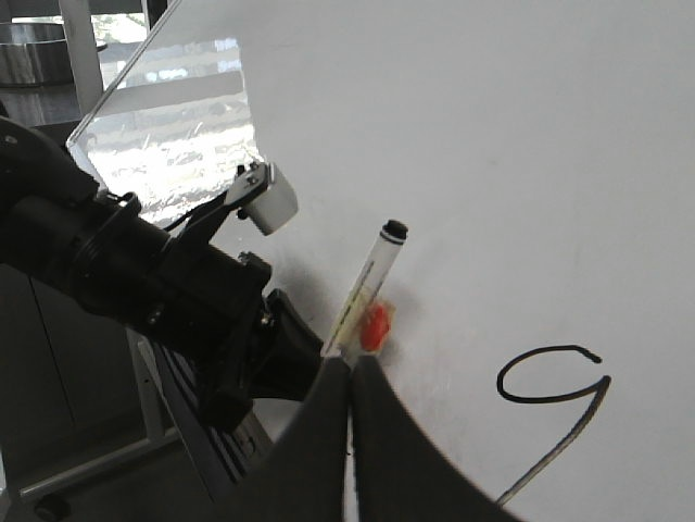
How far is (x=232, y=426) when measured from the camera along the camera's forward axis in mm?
276

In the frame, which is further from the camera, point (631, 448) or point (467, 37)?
point (467, 37)

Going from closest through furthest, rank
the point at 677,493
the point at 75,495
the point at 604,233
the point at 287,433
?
the point at 287,433 < the point at 677,493 < the point at 604,233 < the point at 75,495

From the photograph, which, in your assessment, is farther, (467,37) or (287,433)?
(467,37)

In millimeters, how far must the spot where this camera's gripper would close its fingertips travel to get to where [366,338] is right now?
212

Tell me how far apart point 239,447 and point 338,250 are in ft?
0.52

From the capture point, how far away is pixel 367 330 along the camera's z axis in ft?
1.07

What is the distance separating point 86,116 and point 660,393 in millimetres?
868

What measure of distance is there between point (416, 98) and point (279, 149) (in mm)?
151

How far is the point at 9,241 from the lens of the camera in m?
0.26

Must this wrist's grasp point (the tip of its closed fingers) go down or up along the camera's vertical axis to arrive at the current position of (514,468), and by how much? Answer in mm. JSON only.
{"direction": "down", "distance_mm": 81}

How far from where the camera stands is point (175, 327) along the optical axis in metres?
0.28

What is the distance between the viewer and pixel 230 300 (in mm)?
289

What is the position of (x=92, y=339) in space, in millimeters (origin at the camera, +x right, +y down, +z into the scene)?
(-529, 184, 1094)

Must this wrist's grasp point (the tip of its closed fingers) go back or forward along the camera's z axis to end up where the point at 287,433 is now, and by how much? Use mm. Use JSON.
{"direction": "back", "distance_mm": 36}

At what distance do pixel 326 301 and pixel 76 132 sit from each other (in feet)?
2.17

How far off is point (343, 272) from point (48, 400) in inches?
40.09

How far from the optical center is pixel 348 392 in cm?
9.3

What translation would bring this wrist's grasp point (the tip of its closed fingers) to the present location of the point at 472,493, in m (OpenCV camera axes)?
(0.014, -0.002, -0.052)

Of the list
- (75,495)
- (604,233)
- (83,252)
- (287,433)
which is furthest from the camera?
(75,495)

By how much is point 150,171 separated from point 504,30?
450 mm

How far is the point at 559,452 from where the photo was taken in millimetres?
267

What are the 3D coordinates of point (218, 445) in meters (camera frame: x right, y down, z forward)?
(-0.151, 0.221, 0.606)

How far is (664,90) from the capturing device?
0.30 m

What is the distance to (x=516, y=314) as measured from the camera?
30.5 centimetres

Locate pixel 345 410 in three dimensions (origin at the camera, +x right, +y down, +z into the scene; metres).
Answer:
(-0.001, 0.026, 0.088)

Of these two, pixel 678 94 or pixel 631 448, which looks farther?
pixel 678 94
